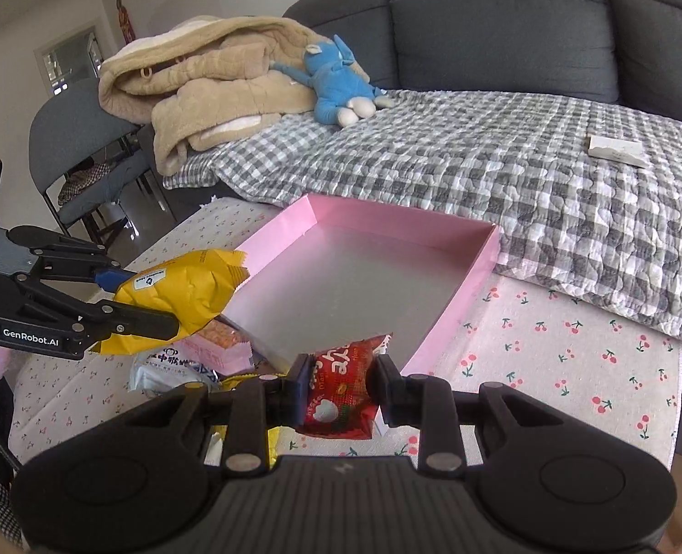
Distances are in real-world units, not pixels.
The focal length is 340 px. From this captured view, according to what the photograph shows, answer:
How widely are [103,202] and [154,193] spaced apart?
1509 millimetres

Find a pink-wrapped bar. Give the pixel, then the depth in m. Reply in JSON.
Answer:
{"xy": [218, 344], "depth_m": 0.253}

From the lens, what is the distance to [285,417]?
97mm

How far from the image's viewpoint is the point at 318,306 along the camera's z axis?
0.33 metres

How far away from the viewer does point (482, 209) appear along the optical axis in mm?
311

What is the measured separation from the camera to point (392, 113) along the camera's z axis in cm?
64.3

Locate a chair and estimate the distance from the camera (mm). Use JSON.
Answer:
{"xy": [81, 157], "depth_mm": 818}

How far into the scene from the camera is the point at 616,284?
21.7cm

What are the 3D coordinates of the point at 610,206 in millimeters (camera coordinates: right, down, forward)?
(244, -66, 232)

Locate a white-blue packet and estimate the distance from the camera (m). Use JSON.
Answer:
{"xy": [172, 367], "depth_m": 0.276}

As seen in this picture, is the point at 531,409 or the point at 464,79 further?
the point at 464,79

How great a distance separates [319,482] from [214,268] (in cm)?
15.8

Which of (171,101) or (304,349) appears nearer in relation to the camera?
(304,349)

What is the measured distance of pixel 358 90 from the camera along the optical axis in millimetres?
709

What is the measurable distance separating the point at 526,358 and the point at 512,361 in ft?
0.04

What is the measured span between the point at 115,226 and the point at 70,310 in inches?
84.79

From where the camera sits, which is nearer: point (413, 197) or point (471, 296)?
point (471, 296)

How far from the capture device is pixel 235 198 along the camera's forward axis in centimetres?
63.5

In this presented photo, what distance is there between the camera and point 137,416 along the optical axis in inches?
2.68

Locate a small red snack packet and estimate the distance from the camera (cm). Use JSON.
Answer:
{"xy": [341, 389], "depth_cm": 12.4}

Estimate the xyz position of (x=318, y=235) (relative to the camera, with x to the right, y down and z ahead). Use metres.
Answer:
(-0.029, -0.053, 0.429)
